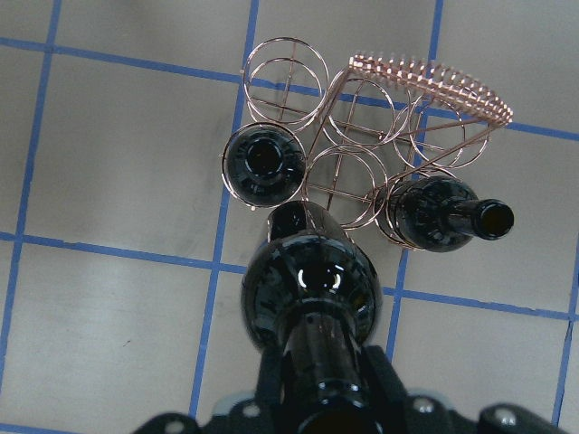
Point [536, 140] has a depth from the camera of 22 inches.
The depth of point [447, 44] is 21 inches.
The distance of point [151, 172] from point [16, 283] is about 8 inches.
